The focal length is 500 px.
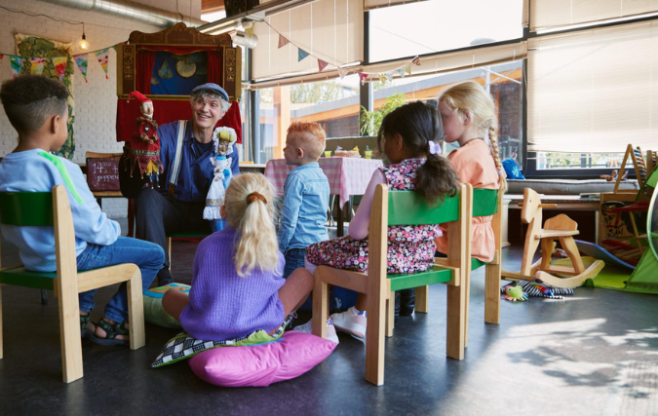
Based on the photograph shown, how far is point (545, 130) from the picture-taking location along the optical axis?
5844 millimetres

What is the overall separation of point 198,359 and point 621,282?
2720mm

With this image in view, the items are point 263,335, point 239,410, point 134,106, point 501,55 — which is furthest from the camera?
point 501,55

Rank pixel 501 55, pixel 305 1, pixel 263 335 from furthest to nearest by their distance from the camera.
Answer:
pixel 305 1 > pixel 501 55 > pixel 263 335

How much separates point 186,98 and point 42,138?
3.01 metres

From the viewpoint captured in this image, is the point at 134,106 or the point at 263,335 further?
the point at 134,106

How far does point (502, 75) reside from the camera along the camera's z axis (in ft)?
21.0

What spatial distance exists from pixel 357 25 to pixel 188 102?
4.01 metres

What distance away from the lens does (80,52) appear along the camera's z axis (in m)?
7.89

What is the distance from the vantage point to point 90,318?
2.28 metres

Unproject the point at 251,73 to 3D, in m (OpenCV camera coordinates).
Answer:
(-1.49, -2.58, 9.49)

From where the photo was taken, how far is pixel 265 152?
32.9 feet

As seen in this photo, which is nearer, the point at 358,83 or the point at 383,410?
the point at 383,410

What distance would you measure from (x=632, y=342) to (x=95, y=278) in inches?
79.6

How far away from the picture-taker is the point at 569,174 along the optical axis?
5711 millimetres

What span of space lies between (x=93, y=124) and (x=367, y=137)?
4.68 metres

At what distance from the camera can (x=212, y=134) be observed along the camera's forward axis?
8.96 feet

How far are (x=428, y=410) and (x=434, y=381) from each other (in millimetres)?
215

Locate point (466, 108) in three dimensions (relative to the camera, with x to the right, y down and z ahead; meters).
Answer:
(0.62, -0.45, 2.25)

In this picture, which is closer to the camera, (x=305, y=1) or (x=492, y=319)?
(x=492, y=319)

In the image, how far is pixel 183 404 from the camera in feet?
4.56

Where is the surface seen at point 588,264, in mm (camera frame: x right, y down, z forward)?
(1861, 406, 3559)

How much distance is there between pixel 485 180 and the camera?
7.12ft
